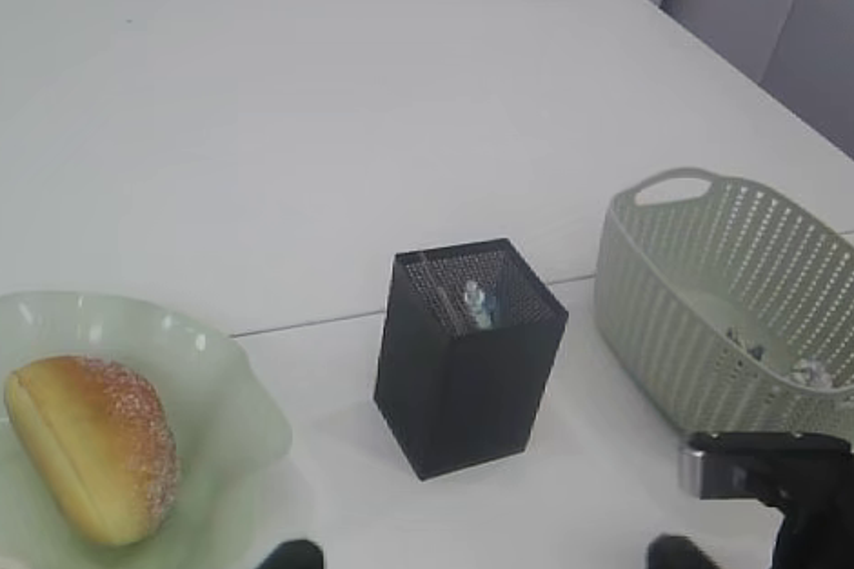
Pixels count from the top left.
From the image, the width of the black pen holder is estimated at 94 mm.
